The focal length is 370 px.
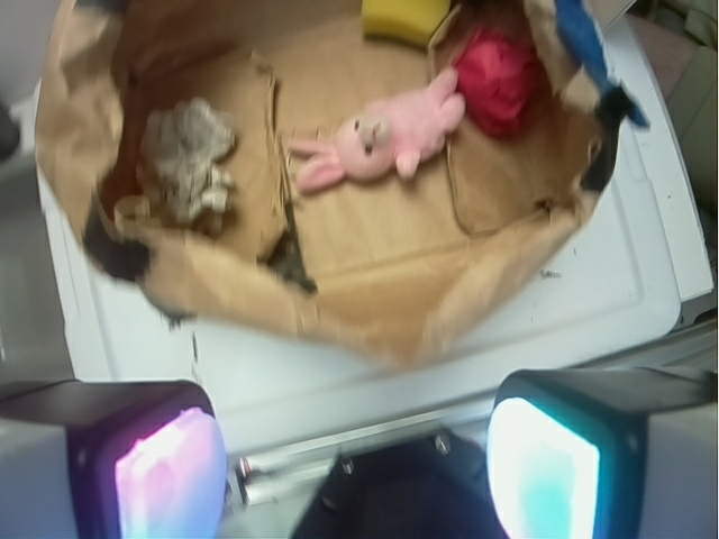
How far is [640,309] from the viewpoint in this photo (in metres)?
0.233

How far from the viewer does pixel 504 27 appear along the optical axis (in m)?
0.229

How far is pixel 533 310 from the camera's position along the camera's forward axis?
235mm

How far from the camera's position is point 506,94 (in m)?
0.199

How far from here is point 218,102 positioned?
0.240 metres

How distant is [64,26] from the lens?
0.138m

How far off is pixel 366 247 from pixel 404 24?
142mm

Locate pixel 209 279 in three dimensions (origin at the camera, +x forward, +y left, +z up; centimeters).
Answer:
(12.0, 4.3, -0.1)

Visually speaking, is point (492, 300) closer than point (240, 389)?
Yes

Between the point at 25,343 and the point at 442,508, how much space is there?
35.2cm

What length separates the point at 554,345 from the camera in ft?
0.766

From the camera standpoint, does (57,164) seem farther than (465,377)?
No

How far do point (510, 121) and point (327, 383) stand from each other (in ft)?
0.634

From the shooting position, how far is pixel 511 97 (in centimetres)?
19.9

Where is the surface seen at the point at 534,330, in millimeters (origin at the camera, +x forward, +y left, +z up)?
(234, -124, -36)

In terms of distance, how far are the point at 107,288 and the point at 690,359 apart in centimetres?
39.7

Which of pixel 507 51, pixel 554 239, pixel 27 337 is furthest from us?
pixel 27 337

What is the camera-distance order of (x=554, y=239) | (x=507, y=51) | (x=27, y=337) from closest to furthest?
(x=554, y=239), (x=507, y=51), (x=27, y=337)

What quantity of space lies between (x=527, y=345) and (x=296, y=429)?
15.7 centimetres

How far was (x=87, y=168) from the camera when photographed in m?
0.128

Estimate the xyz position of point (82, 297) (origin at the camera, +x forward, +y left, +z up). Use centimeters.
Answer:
(23.7, 17.2, -1.5)

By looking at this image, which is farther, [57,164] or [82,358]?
[82,358]

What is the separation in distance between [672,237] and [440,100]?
194 millimetres
